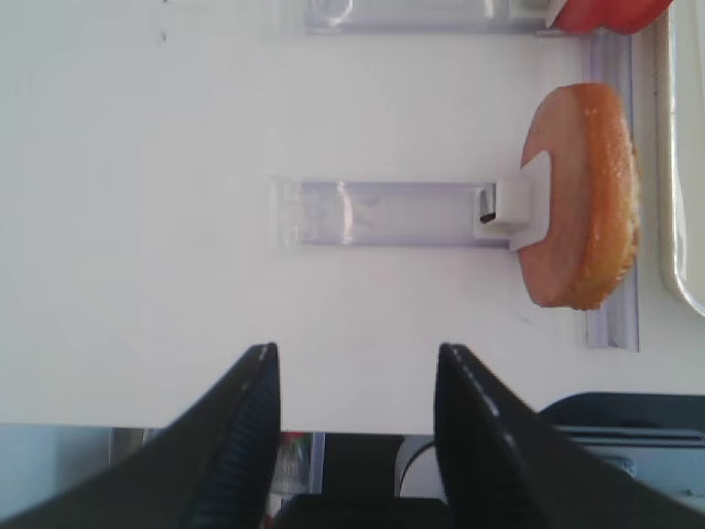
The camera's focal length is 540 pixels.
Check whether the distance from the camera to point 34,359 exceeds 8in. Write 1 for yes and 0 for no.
1
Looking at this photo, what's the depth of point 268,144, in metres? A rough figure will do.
0.29m.
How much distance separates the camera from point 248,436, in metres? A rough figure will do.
0.09m.
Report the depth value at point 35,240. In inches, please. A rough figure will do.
11in.
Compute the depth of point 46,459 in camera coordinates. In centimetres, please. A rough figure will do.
29cm.
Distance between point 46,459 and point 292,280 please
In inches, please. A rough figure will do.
6in.
